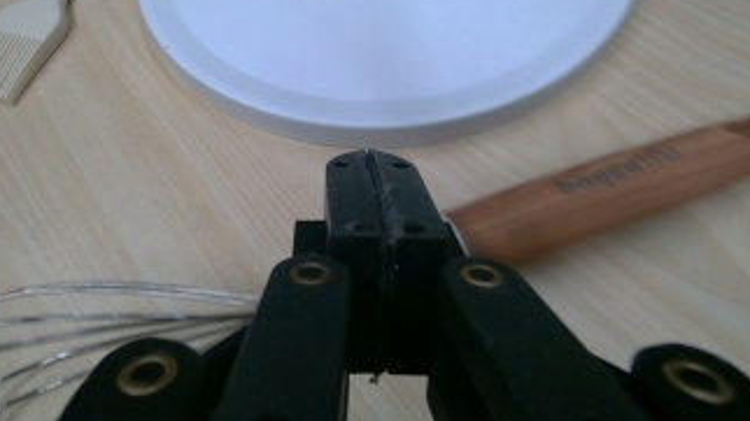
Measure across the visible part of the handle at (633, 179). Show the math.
Real size ≈ 2.0 cm
Edges: (623, 151), (646, 215)
Apparent size = √((646 - 623)² + (215 - 151)²) = 68 px
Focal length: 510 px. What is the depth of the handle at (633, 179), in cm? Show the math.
Depth = focal length × real size / apparent size = 510 × 2.0 / 68 = 15.0 cm
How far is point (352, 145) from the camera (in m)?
0.174
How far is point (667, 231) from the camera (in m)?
0.150
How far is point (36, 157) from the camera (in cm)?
18.6
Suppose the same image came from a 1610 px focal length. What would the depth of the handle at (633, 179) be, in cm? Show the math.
Depth = focal length × real size / apparent size = 1610 × 2.0 / 68 = 47.4 cm
